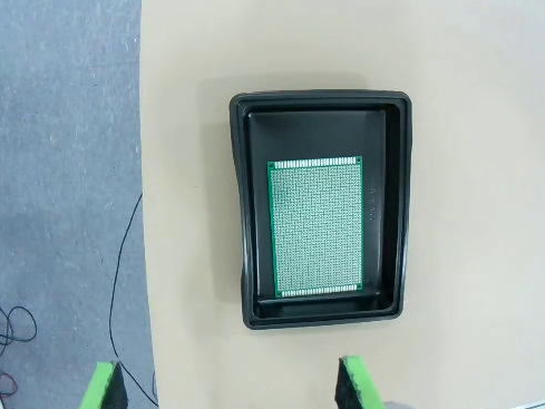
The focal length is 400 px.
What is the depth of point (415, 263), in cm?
34.5
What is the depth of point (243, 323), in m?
0.362
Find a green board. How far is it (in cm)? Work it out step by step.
Position in the image: (317, 225)
Edges: (314, 159), (322, 293)
Span in pixels = sqrt((322 - 314)**2 + (293 - 159)**2) = 134 px
True span ~ 11.8 cm
Depth = focal length * true span / span in pixels = 400 * 11.8 / 134 = 35.2 cm
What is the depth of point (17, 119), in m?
1.146
